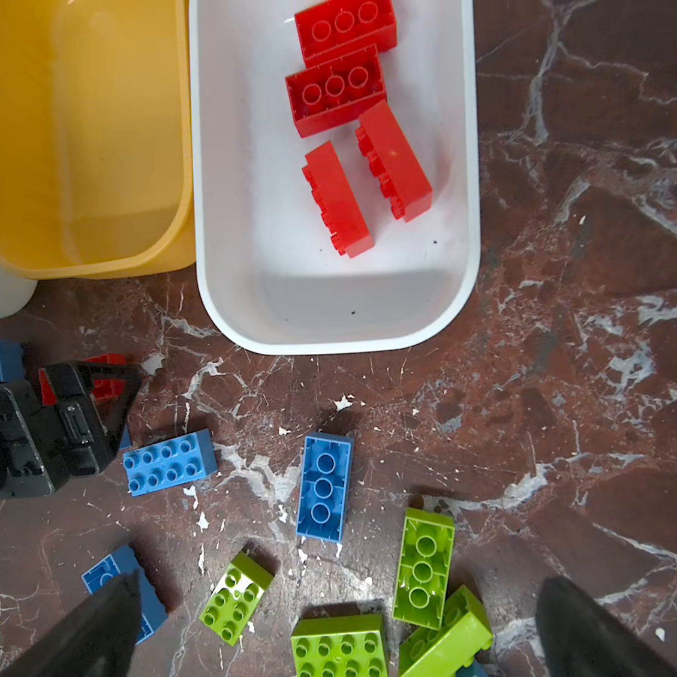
Q1. Imagine showing someone this image flipped left-to-right; which object would they see farther right, the blue brick located at [162, 466] or the red lego located at [333, 91]?
A1. The blue brick.

Q2. If I pad the canvas so the blue brick located at [162, 466] ends up centred, which side needs the extra padding, left or right?
A2. Left.

Q3. After turning this image 90 degrees to the right, is the yellow tub located at [78, 68] in the bottom or top half?
A3. Top.

